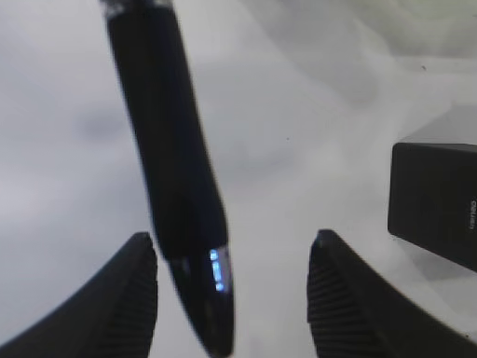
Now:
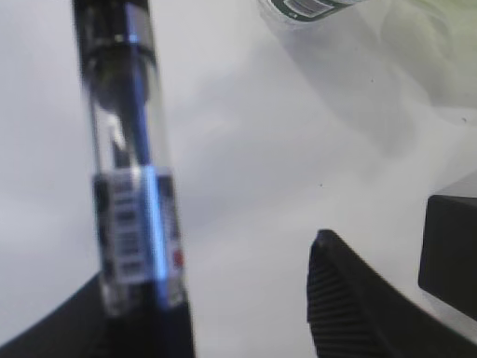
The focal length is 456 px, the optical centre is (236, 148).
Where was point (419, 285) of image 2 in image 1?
[389, 232]
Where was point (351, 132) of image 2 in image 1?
[314, 85]
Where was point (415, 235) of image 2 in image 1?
[381, 182]
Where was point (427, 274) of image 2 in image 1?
[394, 219]
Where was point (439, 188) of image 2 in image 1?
[403, 136]
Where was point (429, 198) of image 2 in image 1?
[394, 145]
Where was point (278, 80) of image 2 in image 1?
[237, 36]
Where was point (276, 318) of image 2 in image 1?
[251, 271]
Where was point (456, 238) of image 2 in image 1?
[419, 180]
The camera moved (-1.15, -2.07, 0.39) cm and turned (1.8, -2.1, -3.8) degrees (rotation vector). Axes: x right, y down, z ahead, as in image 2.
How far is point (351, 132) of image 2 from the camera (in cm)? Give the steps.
Match in image 1: (314, 85)
Lens distortion: small
Without the rotation = (314, 85) rotated by (-1.8, 2.1, 3.8) degrees = (335, 105)
Shift in y = 105 − 132 = -27 px
Pixels from centre = 105 − 148 = -43 px
Depth = (focal length × move down − pixels from centre × move ahead) ÷ shift = (456 × (-2.07) − (-43) × 0.39) ÷ (-27) = (-943.92 − (-16.77)) ÷ (-27) = -927.15 ÷ (-27) = 34.3 cm
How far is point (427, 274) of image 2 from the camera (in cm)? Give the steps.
Match in image 1: (394, 219)
Lens distortion: small
Without the rotation = (394, 219) rotated by (-1.8, 2.1, 3.8) degrees = (408, 246)
Shift in y = 246 − 274 = -28 px
Pixels from centre = 246 − 148 = 98 px
Depth = (focal length × move down − pixels from centre × move ahead) ÷ shift = (456 × (-2.07) − 98 × 0.39) ÷ (-28) = (-943.92 − 38.22) ÷ (-28) = -982.14 ÷ (-28) = 35.1 cm
